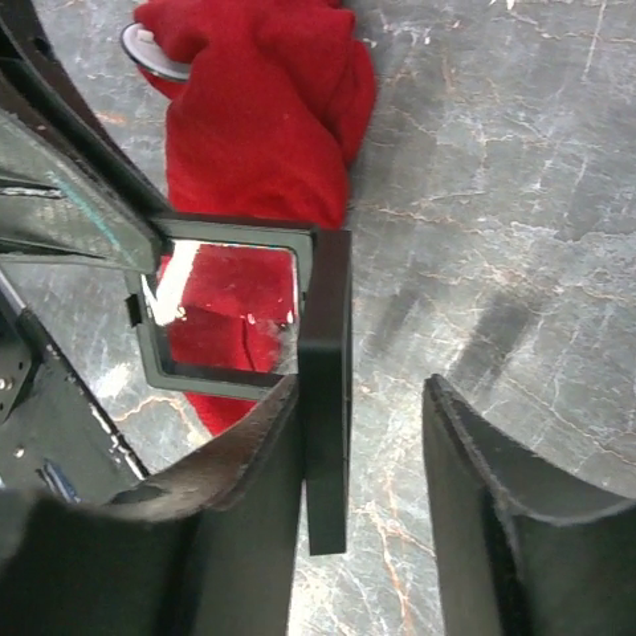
Is the cloth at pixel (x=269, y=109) located at the right of the gripper, in this picture? Format: JSON

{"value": false}

how far do the fingers have to go forward to get to the cloth
In mm, please. Format: JSON

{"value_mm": 138}

